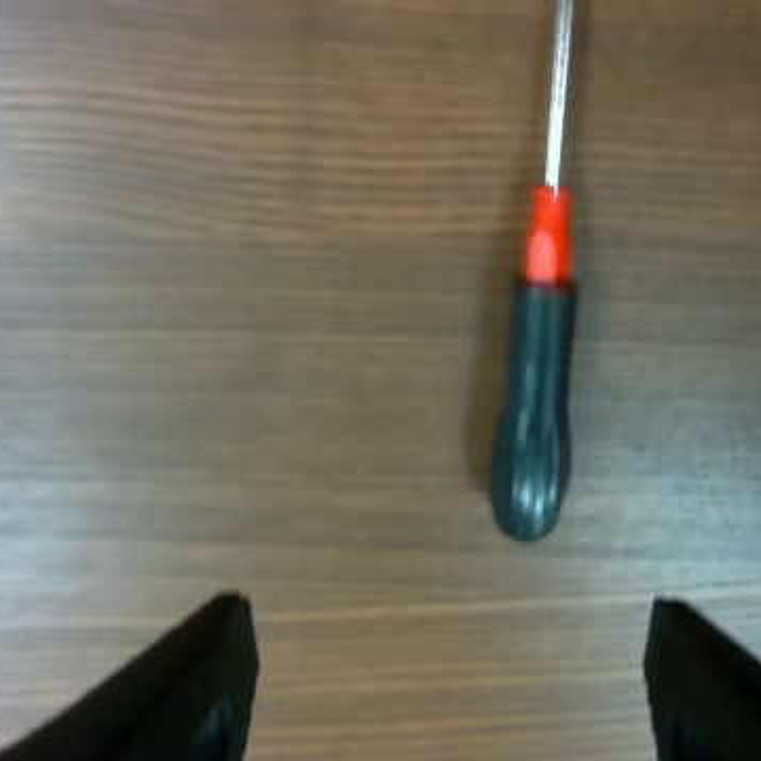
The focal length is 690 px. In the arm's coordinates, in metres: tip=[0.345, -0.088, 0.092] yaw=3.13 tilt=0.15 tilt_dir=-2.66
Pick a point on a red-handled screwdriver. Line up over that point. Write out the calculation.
Red-handled screwdriver: at (531, 461)
Where the gripper would land: (405, 369)
Gap right in the picture ≈ 0.033 m
Gap up in the picture ≈ -0.023 m
Picture right, in the arm's axes = (cos(yaw), sin(yaw)) = (cos(3.13), sin(3.13)) = (-1.000, 0.012)
Picture up, in the arm's axes = (-sin(yaw), cos(yaw)) = (-0.012, -1.000)
Move = gap right · picture right + gap up · picture up = 0.033 · (-1.000, 0.012) + (-0.023) · (-0.012, -1.000) = (-0.033, 0.023) m
Goal = tip + move = (0.345, -0.088) + (-0.033, 0.023) = (0.312, -0.065) m
Length of the move = √((-0.033)² + 0.023²) = 0.040 m
Already lined up (within 0.02 m)? 0.040 ≥ 0.02, so no
